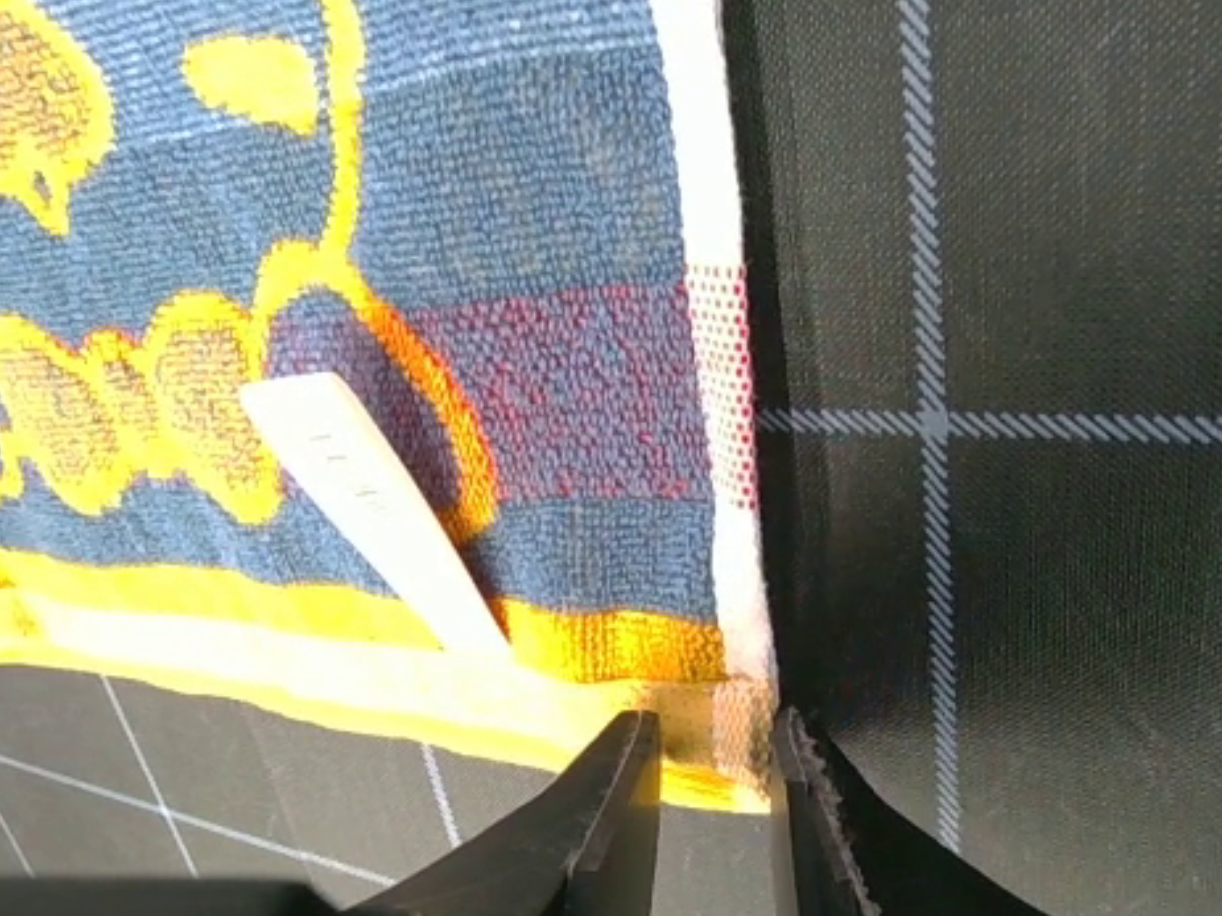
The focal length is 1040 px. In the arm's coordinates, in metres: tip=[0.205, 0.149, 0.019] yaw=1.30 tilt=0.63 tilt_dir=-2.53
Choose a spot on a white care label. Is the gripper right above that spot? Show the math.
White care label: pixel (312, 418)
Spot straight below the gripper: (710, 738)
Offset right in the image ~ -0.058 m
Offset up in the image ~ 0.042 m
Image right, in the arm's axes = (cos(yaw), sin(yaw)) = (cos(1.30), sin(1.30)) = (0.267, 0.964)
Image up, in the arm's axes = (-sin(yaw), cos(yaw)) = (-0.964, 0.267)
Move = offset right * image right + offset up * image up = -0.058 * (0.267, 0.964) + 0.042 * (-0.964, 0.267) = (-0.056, -0.045) m
Goal = tip + move = (0.205, 0.149) + (-0.056, -0.045) = (0.149, 0.104) m
Length of the move = sqrt((-0.056)**2 + (-0.045)**2) = 0.072 m
Lined up (within 0.02 m)? 0.072 >= 0.02, so no
